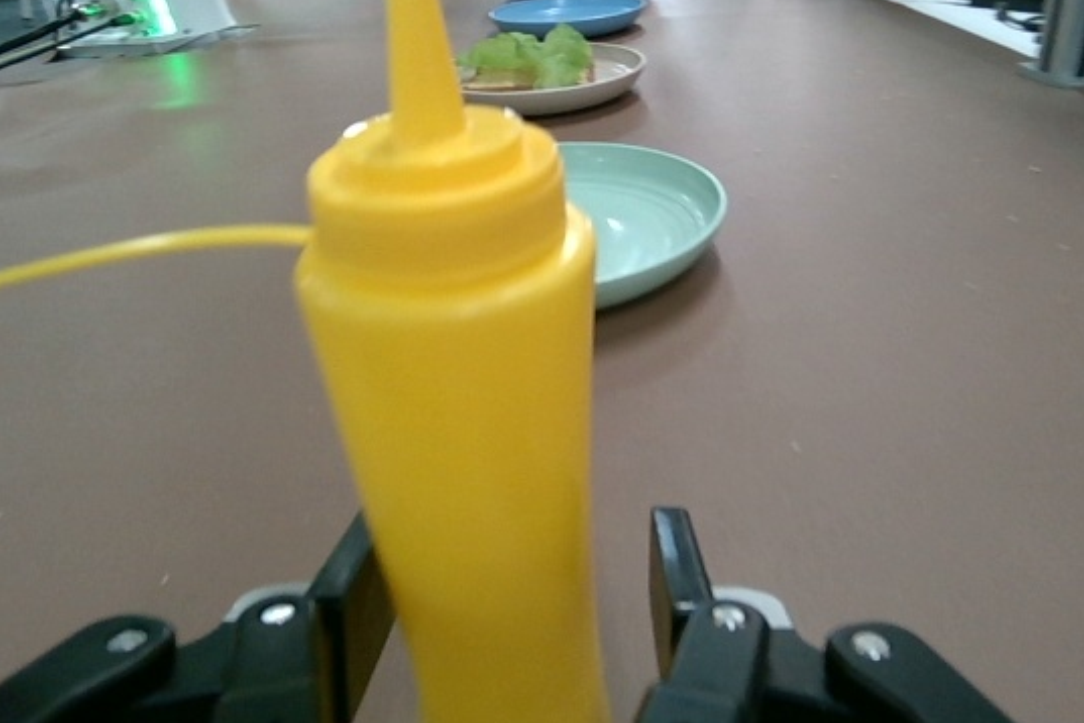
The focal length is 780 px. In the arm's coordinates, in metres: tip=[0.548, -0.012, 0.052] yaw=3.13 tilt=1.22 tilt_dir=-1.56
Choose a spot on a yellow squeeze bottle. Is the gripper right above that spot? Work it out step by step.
Yellow squeeze bottle: at (447, 259)
Spot straight below the gripper: (554, 719)
Error right in the image ≈ 0.000 m
Error up in the image ≈ -0.029 m (measured parallel to the ground, though from here the point appears above the landing spot)
Image right, in the arm's axes = (cos(yaw), sin(yaw)) = (cos(3.13), sin(3.13)) = (-1.000, 0.012)
Image up, in the arm's axes = (-sin(yaw), cos(yaw)) = (-0.012, -1.000)
Move = error right * image right + error up * image up = 0.000 * (-1.000, 0.012) + (-0.029) * (-0.012, -1.000) = (0.000, 0.029) m
Target = tip + move = (0.548, -0.012) + (0.000, 0.029) = (0.548, 0.017) m
Distance to move = sqrt(0.000^2 + 0.029^2) = 0.029 m
Lined up (within 0.02 m)? 0.029 >= 0.02, so no
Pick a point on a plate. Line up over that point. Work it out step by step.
Plate: at (653, 202)
Spot straight below the gripper: (554, 719)
Error right in the image ≈ 0.054 m
Error up in the image ≈ 0.295 m
Image right, in the arm's axes = (cos(yaw), sin(yaw)) = (cos(3.13), sin(3.13)) = (-1.000, 0.012)
Image up, in the arm's axes = (-sin(yaw), cos(yaw)) = (-0.012, -1.000)
Move = error right * image right + error up * image up = 0.054 * (-1.000, 0.012) + 0.295 * (-0.012, -1.000) = (-0.058, -0.294) m
Target = tip + move = (0.548, -0.012) + (-0.058, -0.294) = (0.490, -0.306) m
Distance to move = sqrt((-0.058)^2 + (-0.294)^2) = 0.300 m
Already lined up (within 0.02 m)? 0.300 >= 0.02, so no
